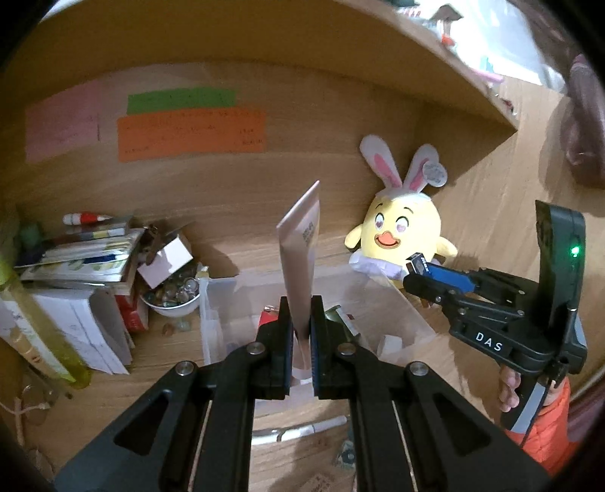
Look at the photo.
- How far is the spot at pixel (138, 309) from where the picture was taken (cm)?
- 23.4 cm.
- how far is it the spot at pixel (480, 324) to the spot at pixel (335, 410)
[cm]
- 19.3 cm.
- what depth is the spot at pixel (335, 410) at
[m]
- 0.216 m.
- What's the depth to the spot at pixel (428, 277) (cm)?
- 17.5 cm.
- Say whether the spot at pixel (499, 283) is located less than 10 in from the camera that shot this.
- Yep.
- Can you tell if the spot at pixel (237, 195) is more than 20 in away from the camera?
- Nope.
